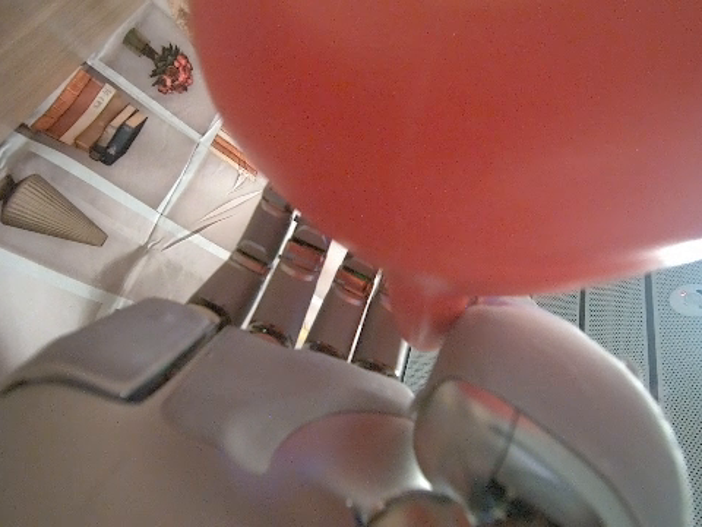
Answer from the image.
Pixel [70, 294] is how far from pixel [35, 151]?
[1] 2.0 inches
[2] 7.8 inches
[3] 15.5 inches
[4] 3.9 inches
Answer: 2
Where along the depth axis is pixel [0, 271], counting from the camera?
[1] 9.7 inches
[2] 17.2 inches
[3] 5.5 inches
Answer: 2
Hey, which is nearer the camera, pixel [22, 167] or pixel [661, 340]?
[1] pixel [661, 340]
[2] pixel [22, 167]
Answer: 2
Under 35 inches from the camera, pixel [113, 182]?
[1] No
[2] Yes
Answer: 2
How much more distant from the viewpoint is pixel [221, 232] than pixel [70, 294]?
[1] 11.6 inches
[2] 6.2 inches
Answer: 2
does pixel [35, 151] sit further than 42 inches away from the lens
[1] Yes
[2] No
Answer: 2
